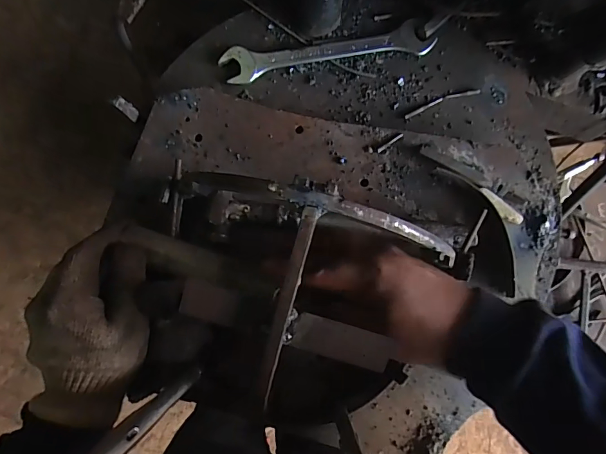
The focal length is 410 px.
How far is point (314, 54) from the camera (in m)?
0.402
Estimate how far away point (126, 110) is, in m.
0.371
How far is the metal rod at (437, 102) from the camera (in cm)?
40.9
